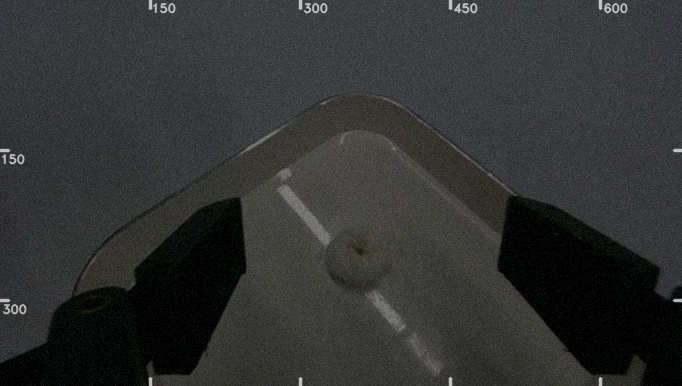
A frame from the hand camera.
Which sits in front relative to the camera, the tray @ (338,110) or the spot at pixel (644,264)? the spot at pixel (644,264)
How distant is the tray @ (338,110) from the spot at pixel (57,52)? 19.5 cm
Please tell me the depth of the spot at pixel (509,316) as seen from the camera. 12.1 cm
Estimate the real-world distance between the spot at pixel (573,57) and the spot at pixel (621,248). 16.2 cm
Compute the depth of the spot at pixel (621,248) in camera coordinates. 6.5 cm
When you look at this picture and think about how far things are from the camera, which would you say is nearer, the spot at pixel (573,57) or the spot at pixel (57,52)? the spot at pixel (573,57)
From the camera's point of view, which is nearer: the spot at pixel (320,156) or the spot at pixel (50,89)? the spot at pixel (320,156)
